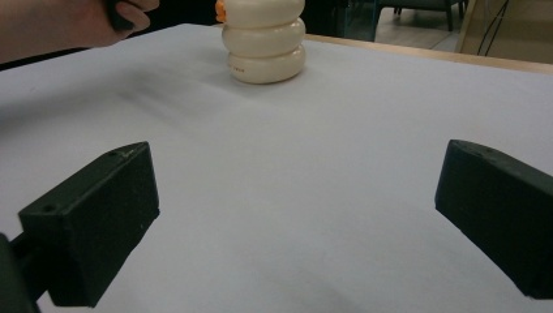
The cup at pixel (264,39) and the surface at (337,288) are 26.4 centimetres apart.
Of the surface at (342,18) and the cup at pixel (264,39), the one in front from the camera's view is the cup at pixel (264,39).
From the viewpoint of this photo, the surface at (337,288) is 13.9 centimetres away.
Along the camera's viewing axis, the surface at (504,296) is 12.8 centimetres out.
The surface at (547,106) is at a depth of 25.1 centimetres.
